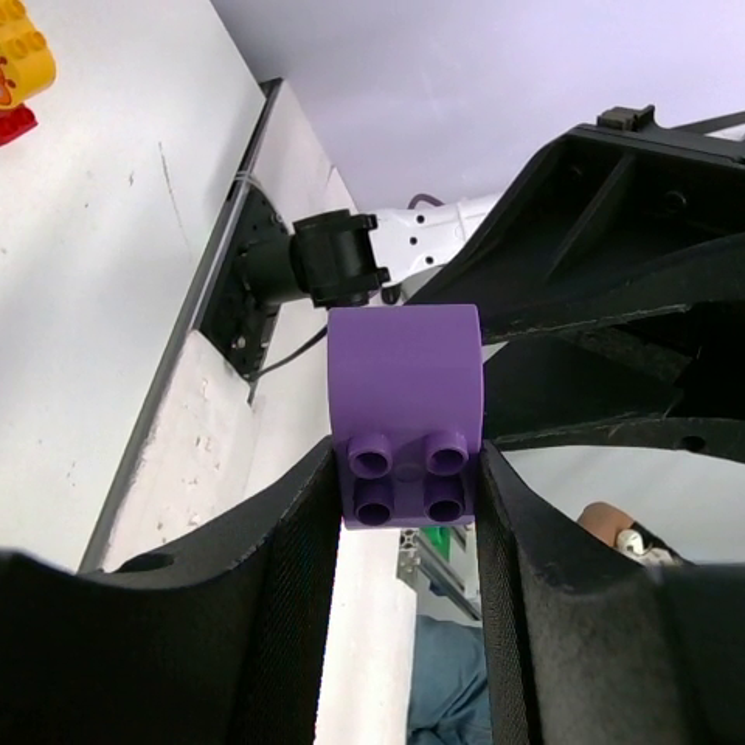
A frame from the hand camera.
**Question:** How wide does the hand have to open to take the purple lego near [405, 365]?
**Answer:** 3.1 cm.

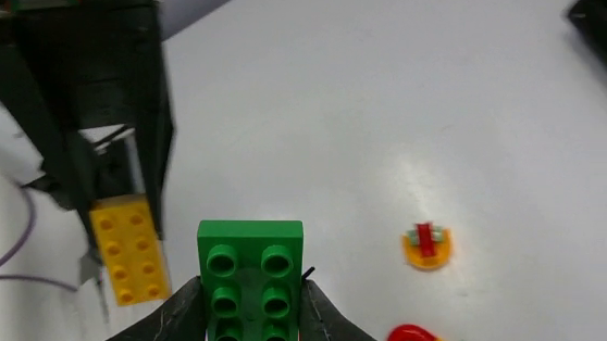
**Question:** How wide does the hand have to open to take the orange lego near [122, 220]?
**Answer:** 3.2 cm.

